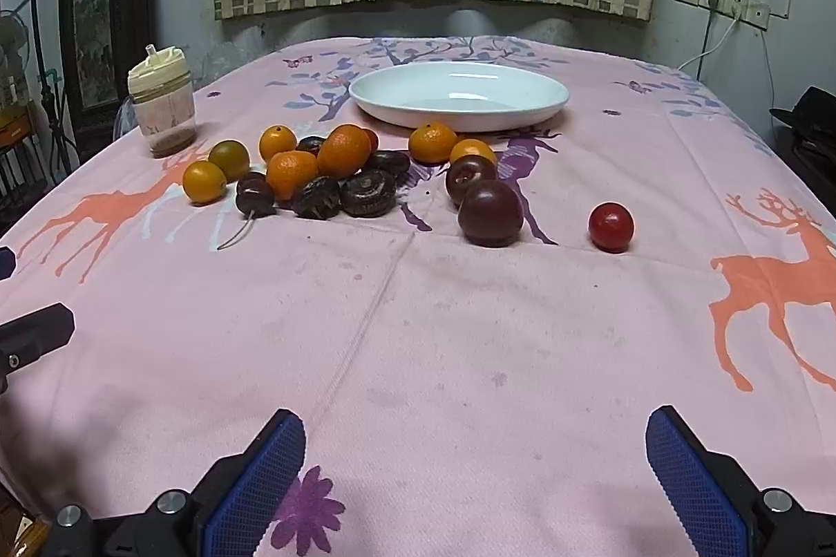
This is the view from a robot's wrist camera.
Q1. Who's farther from the camera here, the plate seen at x=461, y=96 or the tomato seen at x=611, y=227?
A1. The plate.

Q2. Would a ruler show the tomato seen at x=611, y=227 as wider than 7 cm?
A2. No.

Q3. Range to the plum seen at x=491, y=213? Measure in cm.
A3. 25.3 cm.

